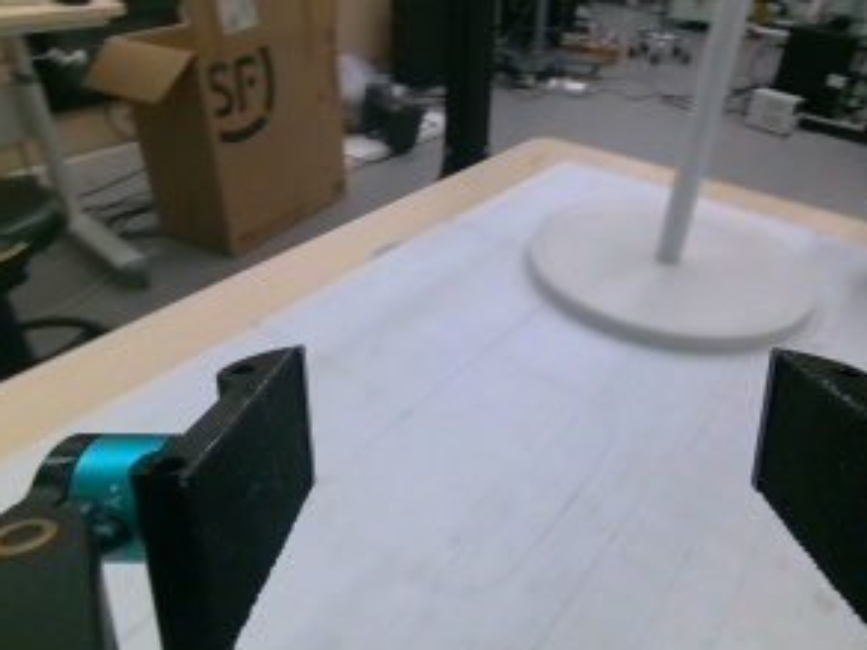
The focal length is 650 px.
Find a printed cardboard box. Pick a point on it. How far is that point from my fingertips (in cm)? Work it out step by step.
Where the fingertips would meet: pixel (527, 399), depth ≈ 11.4 cm
Printed cardboard box: pixel (224, 78), depth ≈ 153.2 cm
Ahead = object depth - fingertip depth = 153.2 - 11.4 = 141.8 cm
Right of the fingertips ≈ -60.3 cm
Down from the fingertips ≈ -67.2 cm
Straight-line distance = √(ahead² + right² + down²) = √(141.8² + (-60.3)² + (-67.2)²) = 168.1 cm
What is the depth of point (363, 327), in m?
0.408
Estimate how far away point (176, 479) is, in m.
0.067
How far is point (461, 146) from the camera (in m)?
1.471
